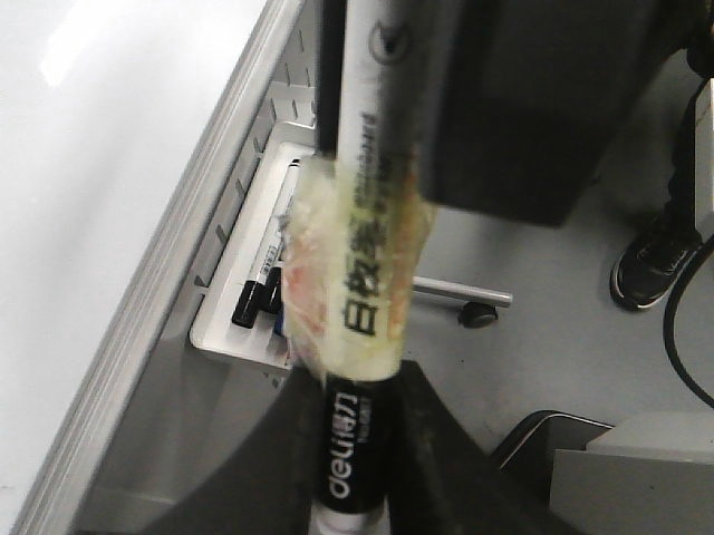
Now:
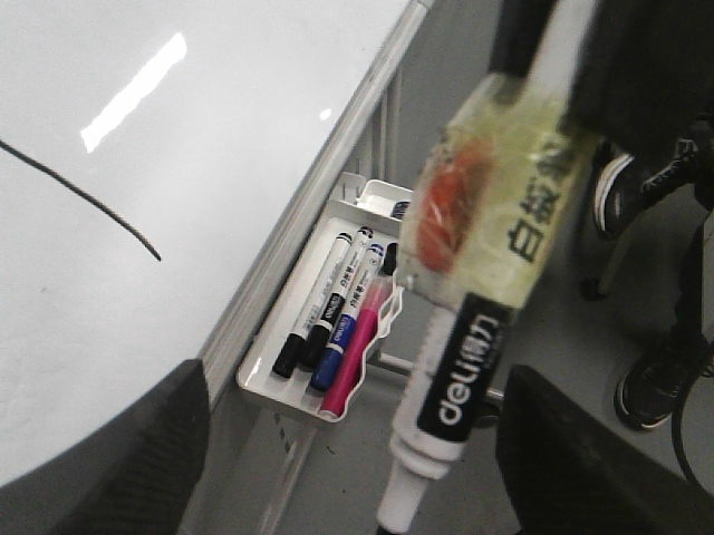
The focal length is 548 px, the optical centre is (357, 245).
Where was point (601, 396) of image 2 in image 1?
[596, 282]
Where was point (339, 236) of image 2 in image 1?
[292, 164]
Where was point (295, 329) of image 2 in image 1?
[251, 275]
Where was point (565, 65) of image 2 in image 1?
moved
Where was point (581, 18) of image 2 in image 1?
moved
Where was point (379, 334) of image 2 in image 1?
hidden
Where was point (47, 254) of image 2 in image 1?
out of view
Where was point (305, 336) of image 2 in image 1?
[263, 281]
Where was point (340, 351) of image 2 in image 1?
hidden
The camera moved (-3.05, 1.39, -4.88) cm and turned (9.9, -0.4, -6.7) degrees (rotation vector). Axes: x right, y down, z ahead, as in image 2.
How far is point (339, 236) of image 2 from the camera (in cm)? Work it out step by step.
Match in image 1: (292, 164)
Lens distortion: small
Corrected for the turn = (292, 164) rotated by (-9.9, 0.4, 6.7) degrees = (301, 252)
Shift in x = 301 − 339 = -38 px
Pixels from centre = 301 − 357 = -56 px
Depth = (focal length × move right − pixels from centre × move ahead) ÷ shift = (548 × (-3.05) − (-56) × (-4.88)) ÷ (-38) = (-1671.4 − 273.28) ÷ (-38) = -1944.68 ÷ (-38) = 51.2 cm
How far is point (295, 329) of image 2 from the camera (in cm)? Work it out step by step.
Match in image 1: (251, 275)
Lens distortion: small
Corrected for the turn = (251, 275) rotated by (-9.9, 0.4, 6.7) degrees = (244, 359)
Shift in x = 244 − 295 = -51 px
Pixels from centre = 244 − 357 = -113 px
Depth = (focal length × move right − pixels from centre × move ahead) ÷ shift = (548 × (-3.05) − (-113) × (-4.88)) ÷ (-51) = (-1671.4 − 551.44) ÷ (-51) = -2222.84 ÷ (-51) = 43.6 cm
